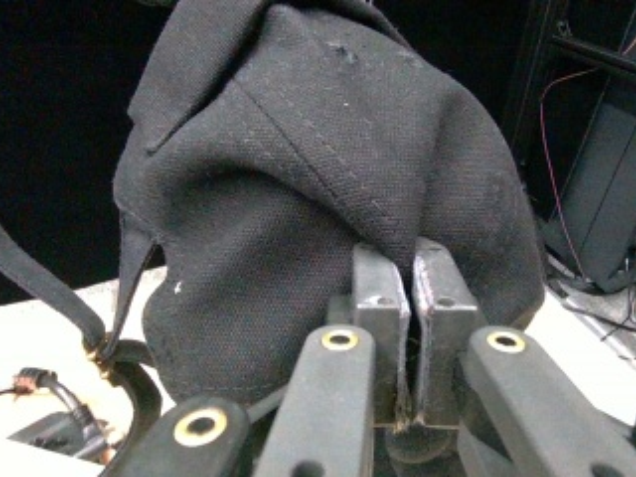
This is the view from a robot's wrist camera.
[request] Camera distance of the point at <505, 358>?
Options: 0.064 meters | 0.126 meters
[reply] 0.064 meters
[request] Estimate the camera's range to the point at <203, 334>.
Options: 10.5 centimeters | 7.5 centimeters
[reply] 10.5 centimeters
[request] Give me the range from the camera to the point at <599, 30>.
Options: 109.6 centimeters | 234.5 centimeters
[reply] 109.6 centimeters
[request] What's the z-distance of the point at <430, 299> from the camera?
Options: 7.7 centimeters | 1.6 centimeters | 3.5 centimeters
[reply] 7.7 centimeters
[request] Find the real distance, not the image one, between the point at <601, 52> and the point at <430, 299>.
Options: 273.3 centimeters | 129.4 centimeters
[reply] 129.4 centimeters
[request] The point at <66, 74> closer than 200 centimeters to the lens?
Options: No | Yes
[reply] Yes
